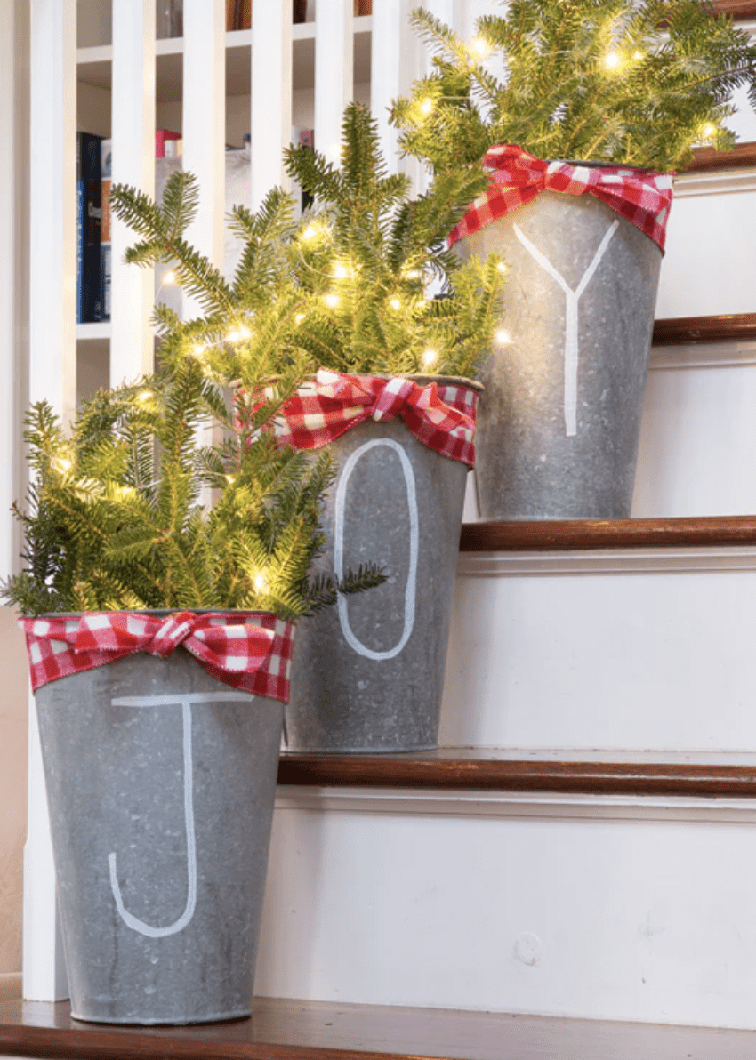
**Question:** What's the minimum gripper opening that fits around the book on shelf @ x=87, y=228?
**Answer:** 0.03 m

**Question:** What is the maximum extent of the book on shelf @ x=87, y=228?
**Answer:** 0.25 m

**Question:** In the real world, how long is the green foliage arrangement @ x=326, y=274?
**Answer:** 0.31 m

